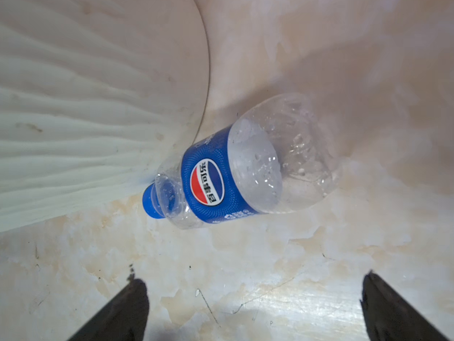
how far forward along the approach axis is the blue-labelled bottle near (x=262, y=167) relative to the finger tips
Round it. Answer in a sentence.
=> The approach-axis offset between the TCP and the blue-labelled bottle near (x=262, y=167) is 0.05 m.
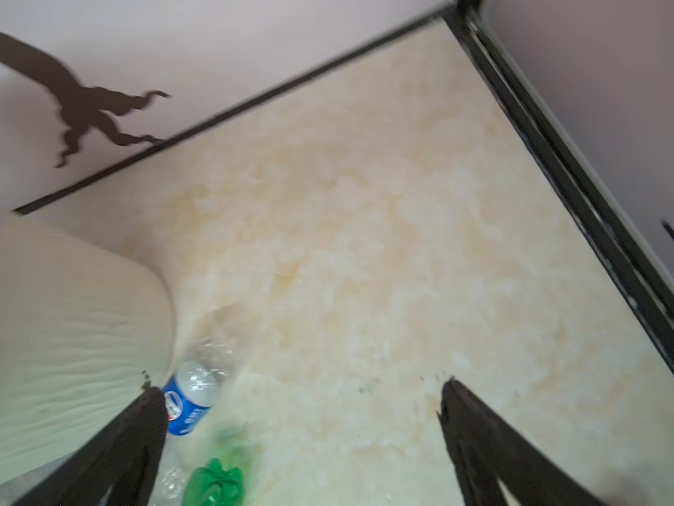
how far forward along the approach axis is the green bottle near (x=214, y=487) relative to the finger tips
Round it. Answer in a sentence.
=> The approach-axis offset between the TCP and the green bottle near (x=214, y=487) is 0.09 m.
